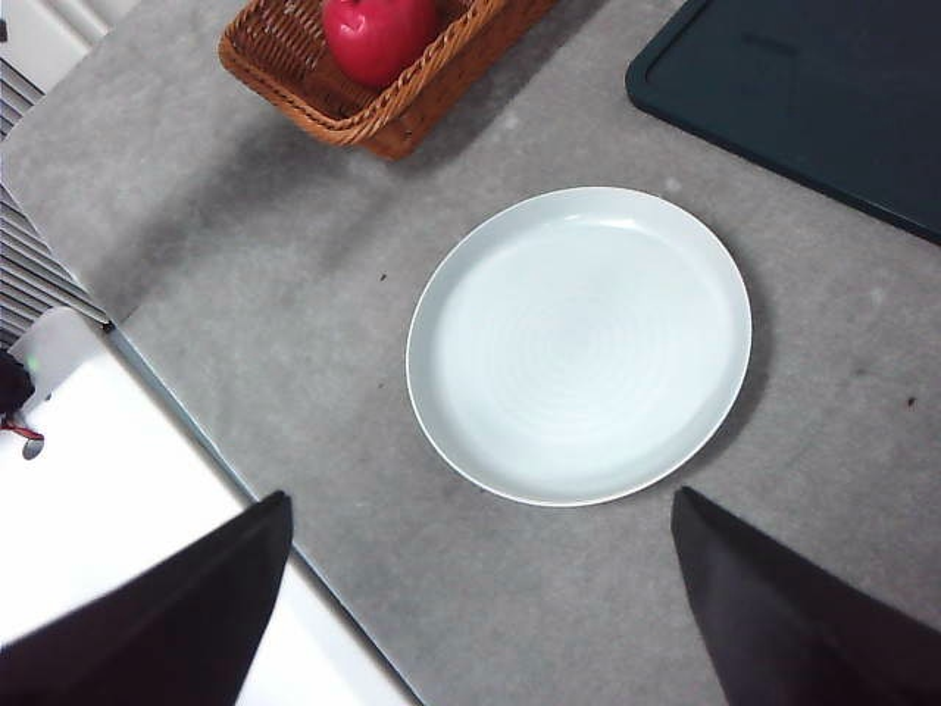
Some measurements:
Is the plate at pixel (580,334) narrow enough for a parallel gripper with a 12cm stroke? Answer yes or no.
no
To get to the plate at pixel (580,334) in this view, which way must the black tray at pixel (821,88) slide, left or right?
left
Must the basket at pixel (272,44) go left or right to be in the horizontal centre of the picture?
right
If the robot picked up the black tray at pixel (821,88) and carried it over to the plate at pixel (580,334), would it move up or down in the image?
down
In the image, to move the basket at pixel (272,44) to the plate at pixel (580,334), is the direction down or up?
down
